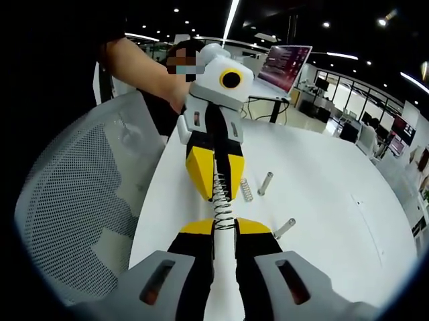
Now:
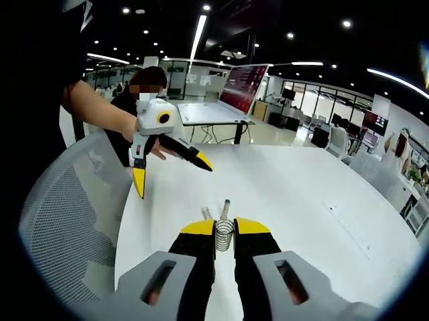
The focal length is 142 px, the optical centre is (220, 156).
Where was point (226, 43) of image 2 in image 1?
[261, 25]
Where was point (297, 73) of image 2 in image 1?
[332, 64]
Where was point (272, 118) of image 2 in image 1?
[304, 106]
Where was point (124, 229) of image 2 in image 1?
[151, 195]
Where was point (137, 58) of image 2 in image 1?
[168, 36]
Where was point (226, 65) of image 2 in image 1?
[260, 47]
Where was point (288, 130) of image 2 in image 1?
[318, 120]
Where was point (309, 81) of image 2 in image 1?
[343, 74]
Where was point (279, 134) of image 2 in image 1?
[309, 123]
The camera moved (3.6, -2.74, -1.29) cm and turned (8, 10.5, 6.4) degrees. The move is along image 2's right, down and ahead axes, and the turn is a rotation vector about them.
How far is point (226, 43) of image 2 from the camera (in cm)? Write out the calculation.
In image 1: (261, 25)
Lens distortion: too large to triangulate
Depth ≈ 362.8 cm
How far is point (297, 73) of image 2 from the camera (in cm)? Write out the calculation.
In image 1: (332, 64)
Lens distortion: too large to triangulate
Depth ≈ 460.6 cm
